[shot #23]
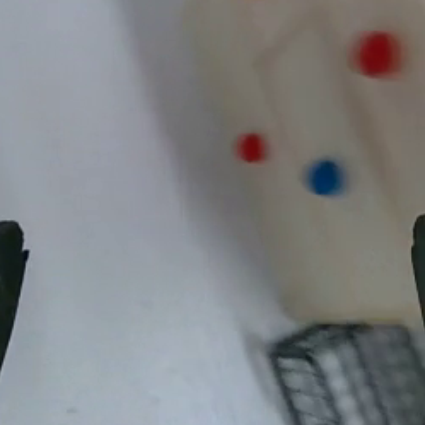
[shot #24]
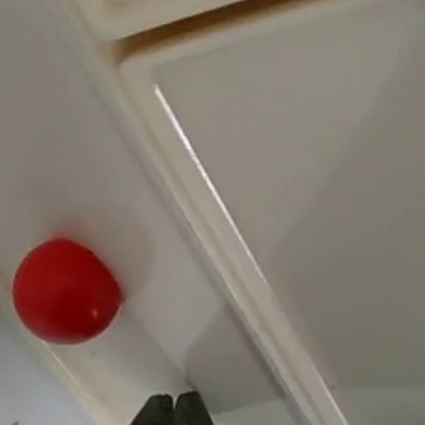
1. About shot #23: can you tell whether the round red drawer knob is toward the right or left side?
Right.
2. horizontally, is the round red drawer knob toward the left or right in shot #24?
Left.
